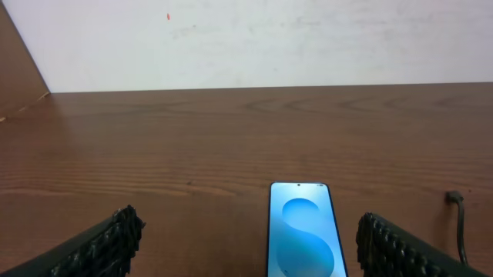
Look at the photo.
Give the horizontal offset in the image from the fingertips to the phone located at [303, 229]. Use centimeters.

6.0 cm to the right

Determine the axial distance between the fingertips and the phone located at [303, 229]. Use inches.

5.0 in

